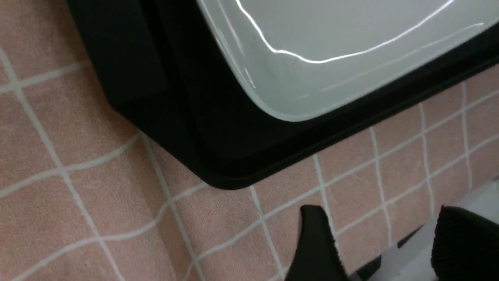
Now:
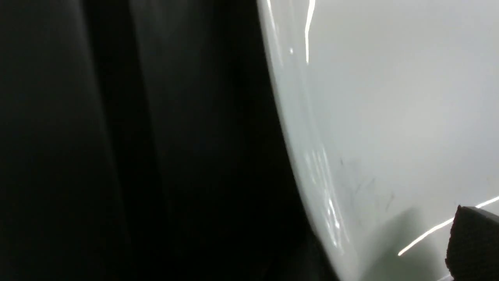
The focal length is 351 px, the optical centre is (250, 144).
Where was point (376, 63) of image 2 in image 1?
out of view
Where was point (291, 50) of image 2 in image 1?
out of view
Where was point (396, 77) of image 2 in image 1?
out of view
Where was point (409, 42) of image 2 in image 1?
out of view
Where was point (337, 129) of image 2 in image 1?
out of view
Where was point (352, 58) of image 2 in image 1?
out of view
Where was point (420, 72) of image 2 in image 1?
out of view
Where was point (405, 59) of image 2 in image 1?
out of view
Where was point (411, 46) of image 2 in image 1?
out of view
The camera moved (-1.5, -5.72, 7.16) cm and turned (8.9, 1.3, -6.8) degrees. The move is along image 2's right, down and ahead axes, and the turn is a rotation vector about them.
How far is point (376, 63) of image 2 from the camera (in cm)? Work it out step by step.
Same point in image 1: out of view, so can't triangulate
Estimated depth ≈ 12.4 cm
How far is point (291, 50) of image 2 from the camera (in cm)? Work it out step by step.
Same point in image 1: out of view, so can't triangulate
Estimated depth ≈ 11.1 cm
